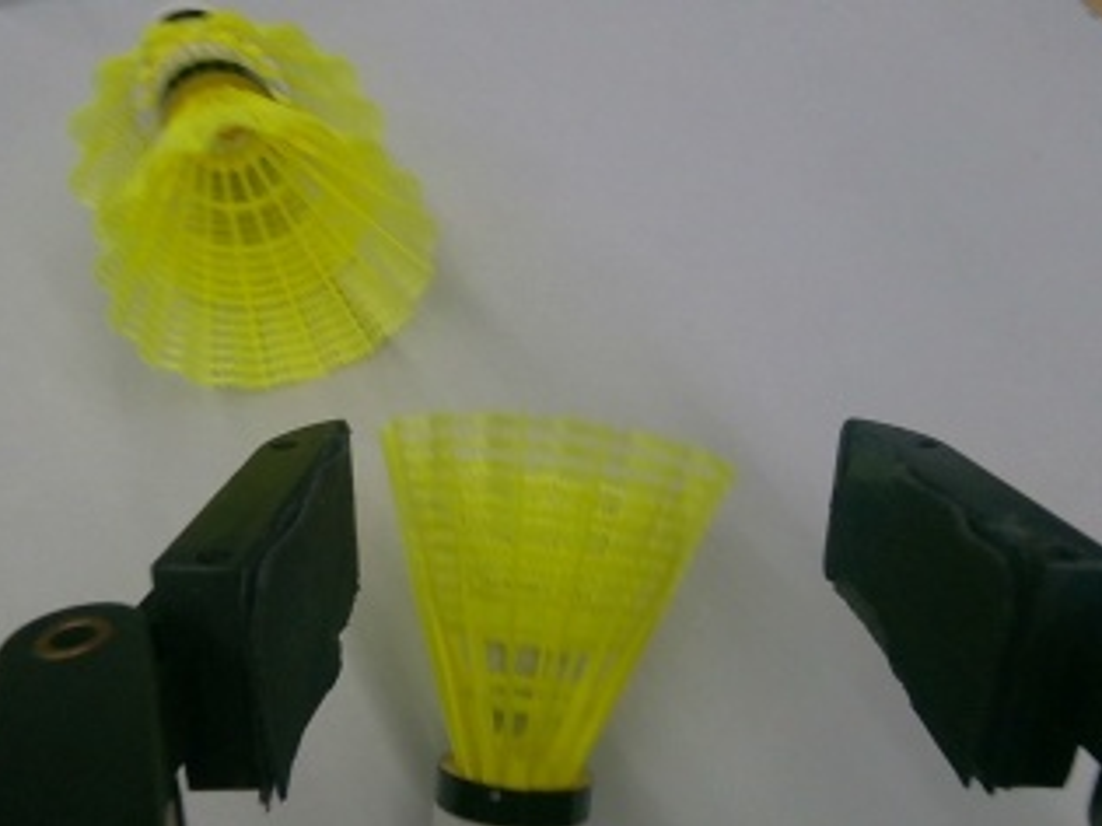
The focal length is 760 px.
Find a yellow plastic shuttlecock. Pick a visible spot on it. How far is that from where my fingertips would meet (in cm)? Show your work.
Where the fingertips would meet: at (587, 464), depth ≈ 11.2 cm
Yellow plastic shuttlecock: at (264, 218), depth ≈ 18.3 cm
Forward = object depth - fingertip depth = 18.3 - 11.2 = 7.1 cm
Right of the fingertips ≈ -7.2 cm
Down from the fingertips ≈ -5.5 cm
Distance = √(forward² + right² + down²) = √(7.1² + (-7.2)² + (-5.5)²) = 11.5 cm
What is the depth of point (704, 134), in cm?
22.6
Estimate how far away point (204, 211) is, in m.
0.176
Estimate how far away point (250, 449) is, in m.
0.167
